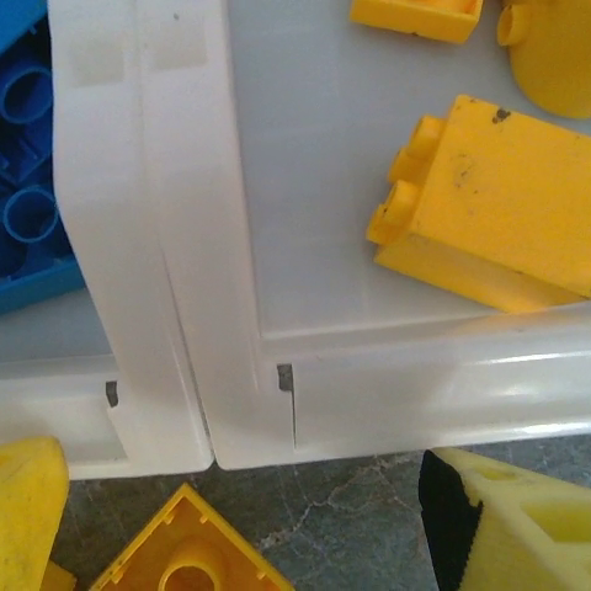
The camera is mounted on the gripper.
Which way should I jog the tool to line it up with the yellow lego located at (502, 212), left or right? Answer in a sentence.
For alignment with the yellow lego located at (502, 212), the direction of travel is right.

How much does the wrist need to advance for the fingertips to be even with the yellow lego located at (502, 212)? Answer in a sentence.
To be level with the yellow lego located at (502, 212), the gripper must still advance 2.5 cm.

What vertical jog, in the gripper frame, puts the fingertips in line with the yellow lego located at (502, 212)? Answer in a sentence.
For the arm to point straight at the yellow lego located at (502, 212), its up/down shift in the tool frame is 4.5 cm up.

